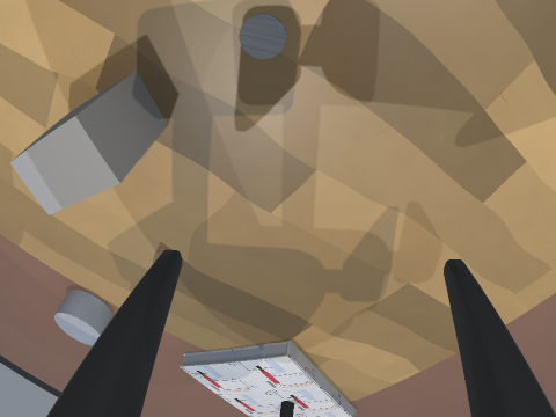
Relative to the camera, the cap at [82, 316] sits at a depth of 10.8 inches.
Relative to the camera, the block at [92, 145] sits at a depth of 5.1 inches.
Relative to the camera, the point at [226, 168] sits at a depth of 7.5 inches.
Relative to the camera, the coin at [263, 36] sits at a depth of 5.6 inches.
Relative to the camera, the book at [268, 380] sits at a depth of 12.2 inches.
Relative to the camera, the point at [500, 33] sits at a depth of 4.9 inches.
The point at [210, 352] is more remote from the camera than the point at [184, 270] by 2.8 inches.
